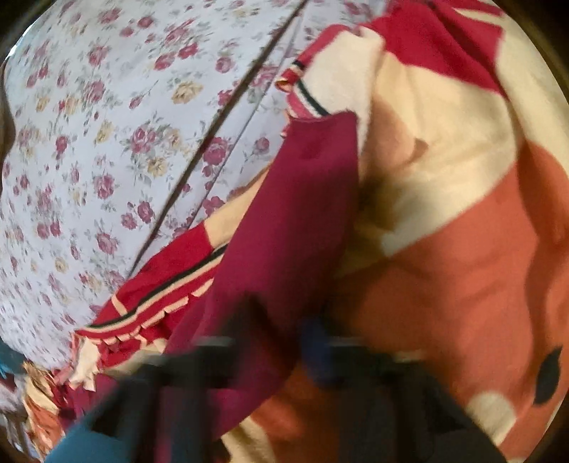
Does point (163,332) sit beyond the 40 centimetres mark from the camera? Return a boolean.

false

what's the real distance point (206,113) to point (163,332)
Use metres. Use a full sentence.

Point (206,113) and point (163,332) sit about 0.199 metres from each other.

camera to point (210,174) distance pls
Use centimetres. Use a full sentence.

In camera coordinates, point (210,174) has a depth of 17.4 centimetres.

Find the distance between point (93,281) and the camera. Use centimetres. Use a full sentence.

Point (93,281) is at a depth of 19.6 centimetres.

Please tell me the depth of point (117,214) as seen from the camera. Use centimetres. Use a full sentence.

The estimated depth of point (117,214) from the camera is 17.4 centimetres.

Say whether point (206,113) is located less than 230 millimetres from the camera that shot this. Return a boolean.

true

